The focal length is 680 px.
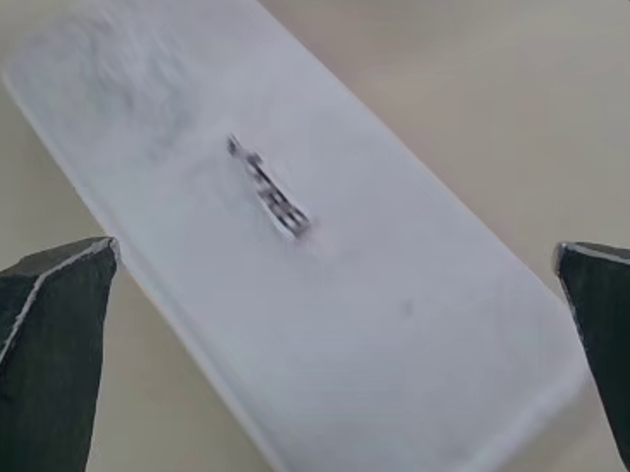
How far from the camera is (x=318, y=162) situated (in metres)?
0.230

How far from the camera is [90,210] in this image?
0.225m

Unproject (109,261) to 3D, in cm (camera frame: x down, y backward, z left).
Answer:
(0.4, -10.3, 3.1)

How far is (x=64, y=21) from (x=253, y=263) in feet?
0.426

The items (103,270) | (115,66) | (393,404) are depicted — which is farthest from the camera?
(115,66)

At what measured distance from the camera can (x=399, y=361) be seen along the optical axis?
0.664 feet

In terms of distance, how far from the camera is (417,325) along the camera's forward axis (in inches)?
8.14

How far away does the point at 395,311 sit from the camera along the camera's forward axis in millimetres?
208

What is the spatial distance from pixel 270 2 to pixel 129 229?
0.109 meters

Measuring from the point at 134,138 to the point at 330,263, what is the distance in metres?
0.084

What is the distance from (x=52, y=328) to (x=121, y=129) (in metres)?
0.173

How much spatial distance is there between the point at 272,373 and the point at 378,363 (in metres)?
0.031

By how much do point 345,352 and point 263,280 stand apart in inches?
1.33

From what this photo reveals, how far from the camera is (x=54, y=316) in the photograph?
0.077 meters

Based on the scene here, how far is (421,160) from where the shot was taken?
0.764ft

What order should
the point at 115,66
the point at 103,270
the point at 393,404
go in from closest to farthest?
the point at 103,270 → the point at 393,404 → the point at 115,66

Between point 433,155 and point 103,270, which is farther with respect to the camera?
point 433,155

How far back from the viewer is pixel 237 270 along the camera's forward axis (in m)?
0.215

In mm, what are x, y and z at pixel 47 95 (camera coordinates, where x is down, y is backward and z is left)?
(-52, -243, 99)

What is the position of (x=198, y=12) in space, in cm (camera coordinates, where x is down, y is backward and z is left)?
(-8.8, -26.1, 4.6)

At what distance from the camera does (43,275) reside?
77 millimetres

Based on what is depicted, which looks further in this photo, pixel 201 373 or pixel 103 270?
pixel 201 373

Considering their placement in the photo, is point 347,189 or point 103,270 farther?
point 347,189
